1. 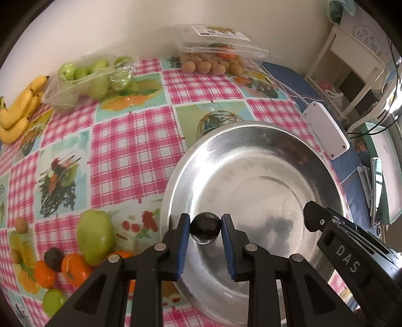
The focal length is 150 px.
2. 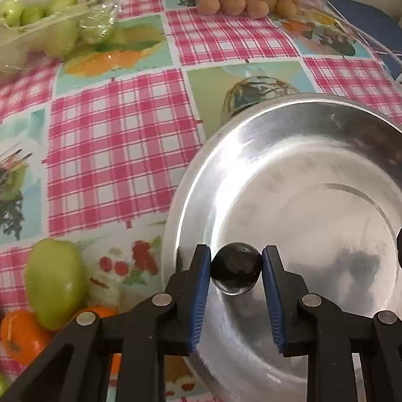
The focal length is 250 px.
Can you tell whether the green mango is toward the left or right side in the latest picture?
left

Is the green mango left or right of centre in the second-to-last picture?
left

